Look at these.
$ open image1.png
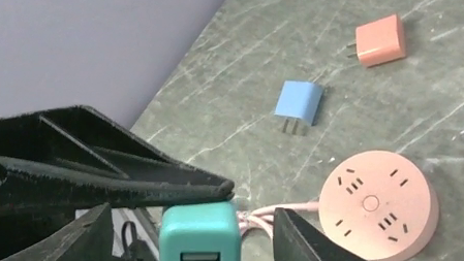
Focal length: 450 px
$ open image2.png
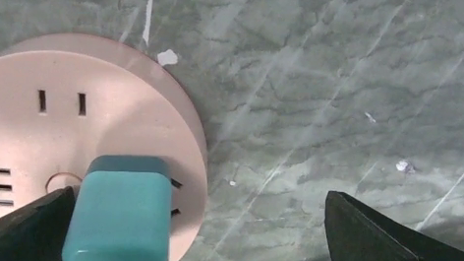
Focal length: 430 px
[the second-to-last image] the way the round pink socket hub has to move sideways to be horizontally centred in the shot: left.
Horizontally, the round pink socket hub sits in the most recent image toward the left.
